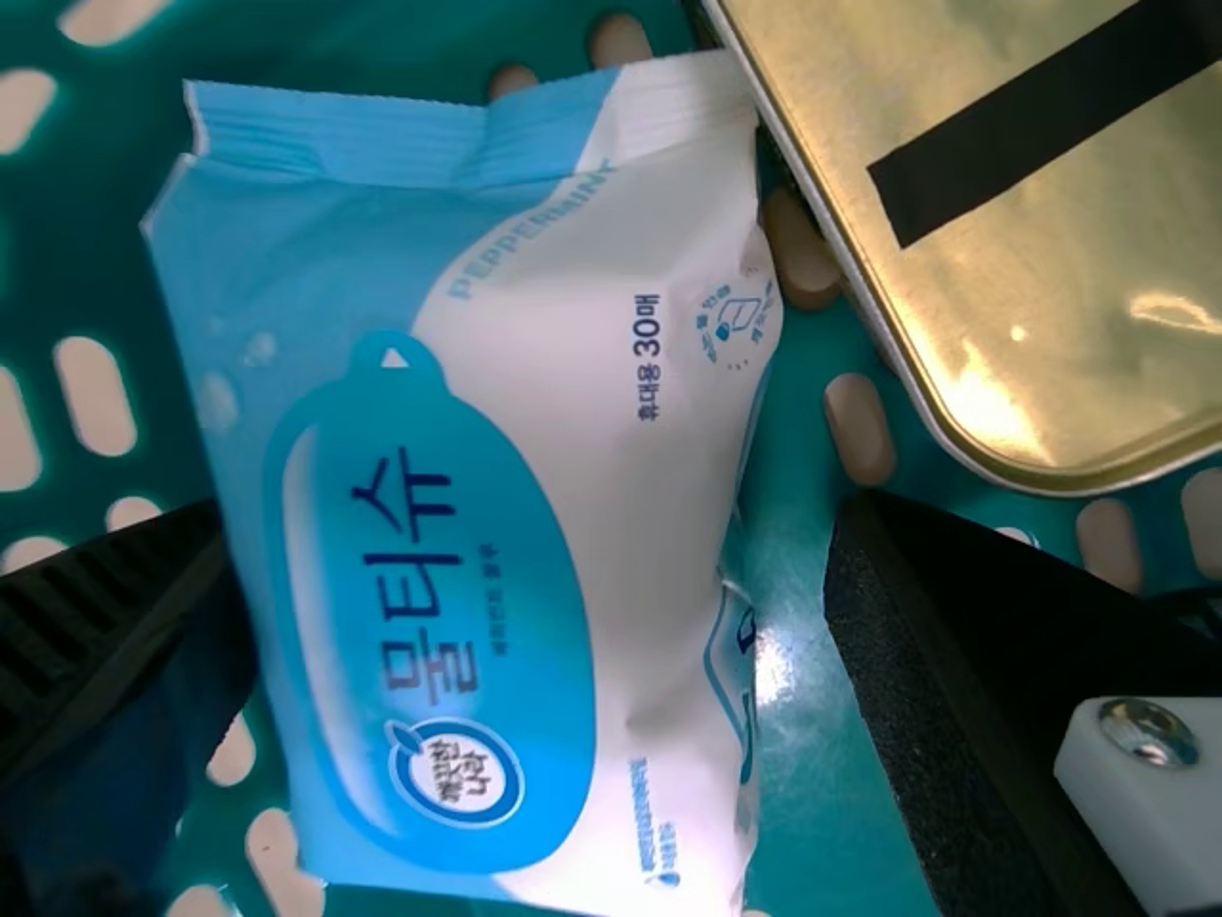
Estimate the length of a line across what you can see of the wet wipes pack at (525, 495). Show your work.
Physical span: about 7.0 cm
Edges: (224, 514), (739, 482)
Span in the image = sqrt((739 - 224)^2 + (514 - 482)^2) = 516 px
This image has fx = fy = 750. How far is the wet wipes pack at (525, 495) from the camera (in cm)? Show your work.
Distance = focal length * physical span / span in the image = 750 * 7.0 / 516 = 10.2 cm
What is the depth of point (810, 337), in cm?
13.5
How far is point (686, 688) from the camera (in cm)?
10.2
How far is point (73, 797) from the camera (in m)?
0.068
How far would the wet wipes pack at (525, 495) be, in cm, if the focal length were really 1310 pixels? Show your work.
Distance = focal length * physical span / span in the image = 1310 * 7.0 / 516 = 17.8 cm
